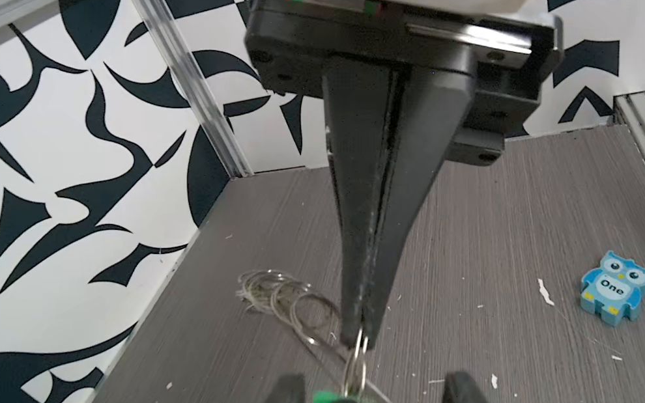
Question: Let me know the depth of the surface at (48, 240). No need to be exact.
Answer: approximately 0.62 m

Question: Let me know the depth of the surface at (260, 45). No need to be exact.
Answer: approximately 0.13 m

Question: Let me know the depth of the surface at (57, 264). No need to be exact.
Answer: approximately 0.63 m

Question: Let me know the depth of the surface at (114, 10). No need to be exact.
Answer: approximately 0.72 m

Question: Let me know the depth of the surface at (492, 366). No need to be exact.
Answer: approximately 0.44 m

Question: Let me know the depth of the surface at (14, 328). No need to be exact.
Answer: approximately 0.58 m

